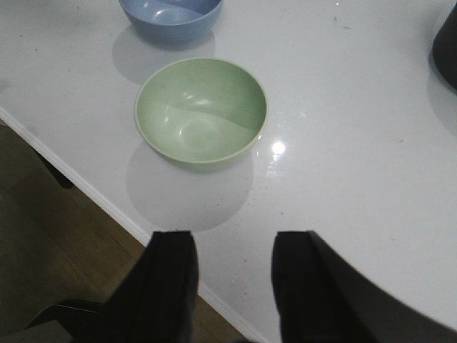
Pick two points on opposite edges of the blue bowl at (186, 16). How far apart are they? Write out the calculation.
Actual size: about 10.2 cm
Edge pixels: (131, 22), (214, 22)
Size in pixels = 214 - 131 = 83 px
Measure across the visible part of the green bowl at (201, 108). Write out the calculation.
Actual size: about 12.9 cm
Edge pixels: (135, 111), (265, 111)
Size in pixels = 265 - 135 = 130 px
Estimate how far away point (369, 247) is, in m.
0.346
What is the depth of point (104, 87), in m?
0.440
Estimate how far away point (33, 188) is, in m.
1.206
